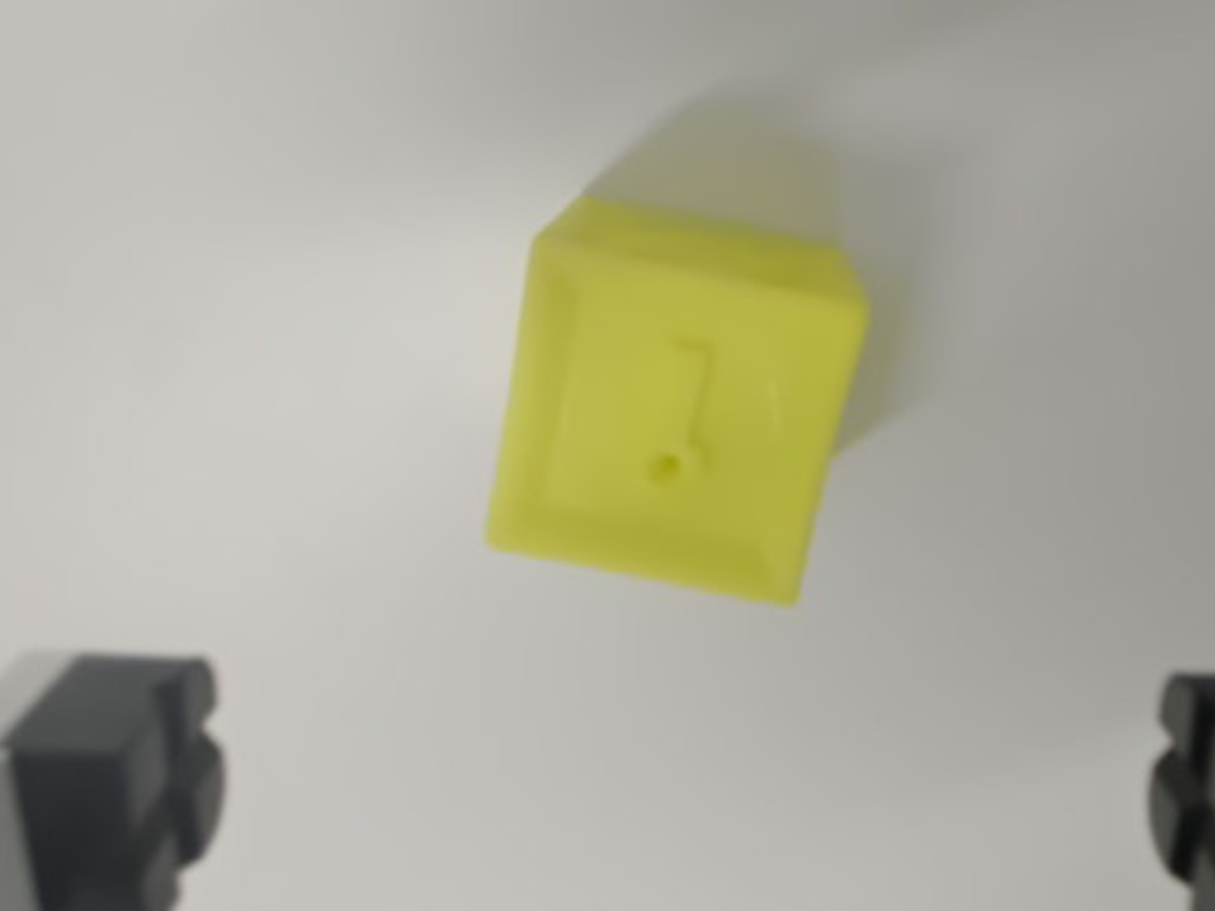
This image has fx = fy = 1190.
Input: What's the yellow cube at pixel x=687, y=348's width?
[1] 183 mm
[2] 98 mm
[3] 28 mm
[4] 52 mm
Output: 4
